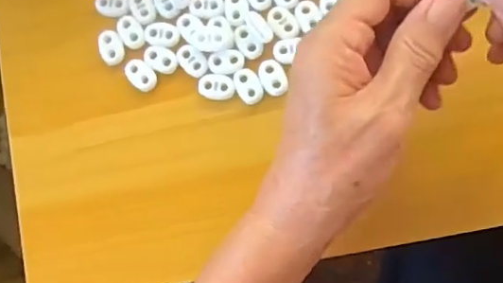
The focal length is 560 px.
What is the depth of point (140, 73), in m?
0.35
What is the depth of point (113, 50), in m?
0.35
